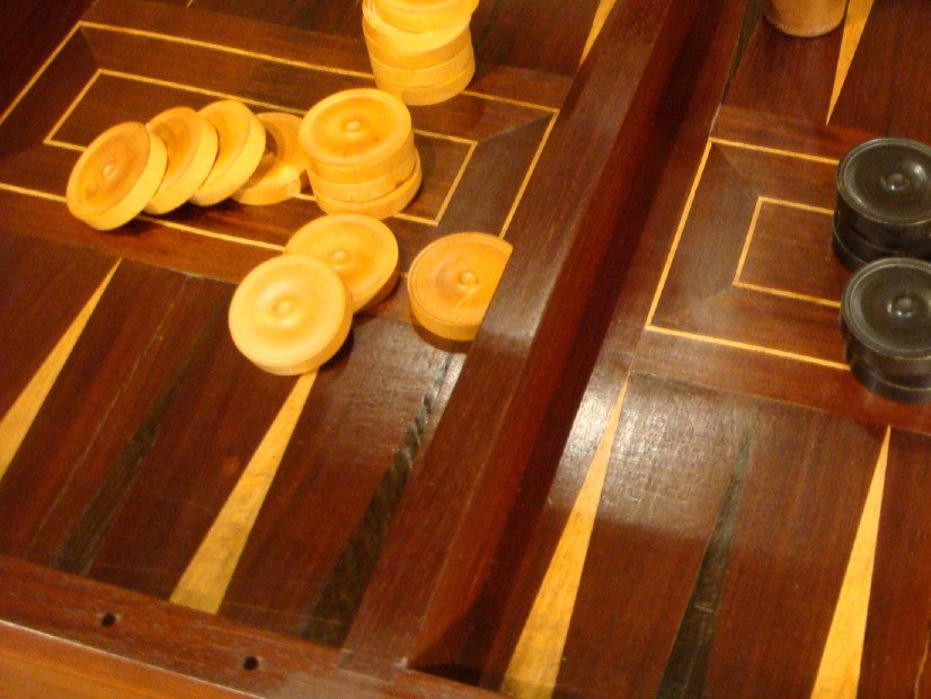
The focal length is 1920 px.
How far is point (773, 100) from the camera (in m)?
0.610
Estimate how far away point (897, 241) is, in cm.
54.8
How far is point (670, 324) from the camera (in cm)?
55.1
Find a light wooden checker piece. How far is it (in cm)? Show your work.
Position in the image: (290, 313)
Opposite edges: (235, 342), (346, 288)
Apparent span = √((346 − 235)² + (342 − 288)²) = 123 px
Real span ≈ 3.5 cm
Distance = focal length × real span ÷ apparent span = 1920 × 3.5 ÷ 123 = 54.6 cm
